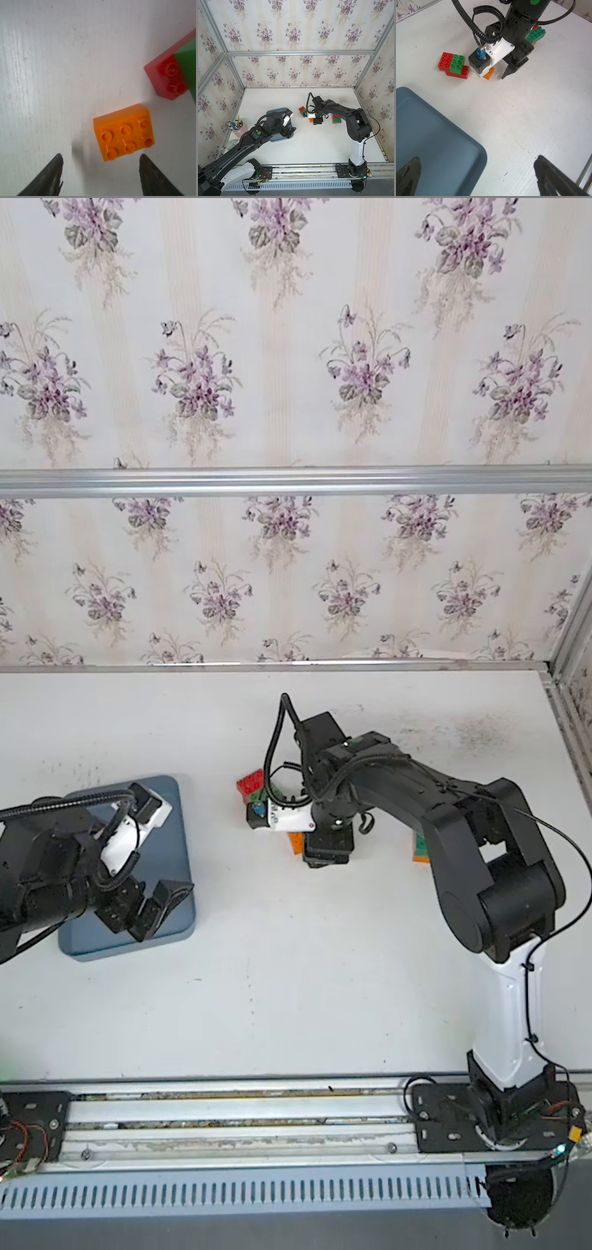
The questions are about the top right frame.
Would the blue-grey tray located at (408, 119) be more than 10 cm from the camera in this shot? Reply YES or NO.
YES.
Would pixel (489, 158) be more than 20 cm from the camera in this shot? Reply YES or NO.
YES.
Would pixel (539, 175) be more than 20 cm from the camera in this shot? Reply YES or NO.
NO.
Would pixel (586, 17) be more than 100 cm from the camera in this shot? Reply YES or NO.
NO.
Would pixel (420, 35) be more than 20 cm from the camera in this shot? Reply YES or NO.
YES.
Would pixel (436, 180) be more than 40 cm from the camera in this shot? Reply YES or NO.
NO.
